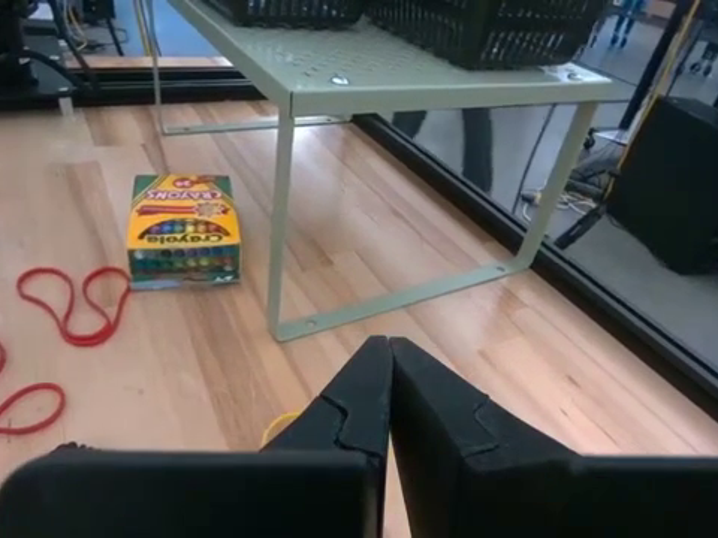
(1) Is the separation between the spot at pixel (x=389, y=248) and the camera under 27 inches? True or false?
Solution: true
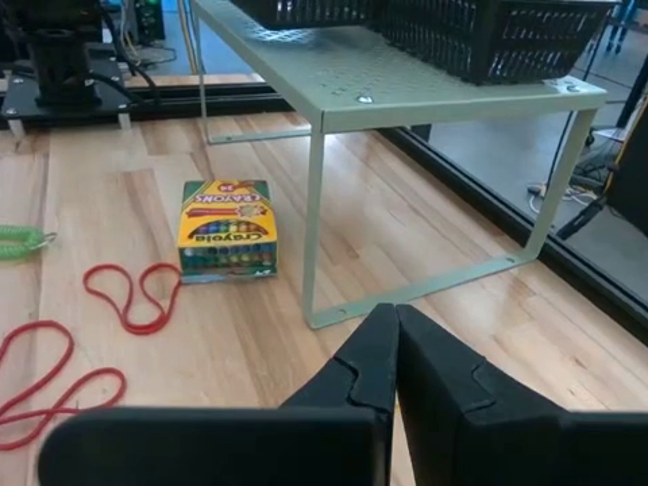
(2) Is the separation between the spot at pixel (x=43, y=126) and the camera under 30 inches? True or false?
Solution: true
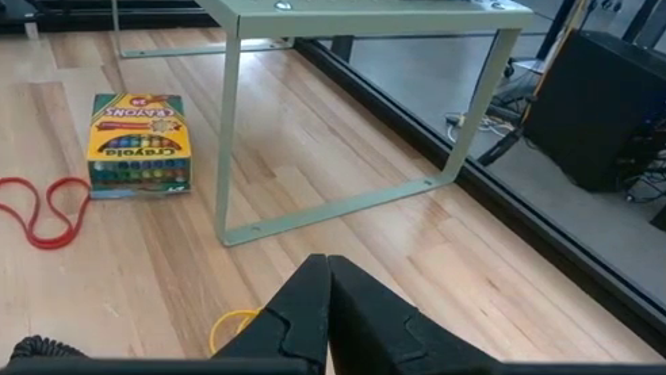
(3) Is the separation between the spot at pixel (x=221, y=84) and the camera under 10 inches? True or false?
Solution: false
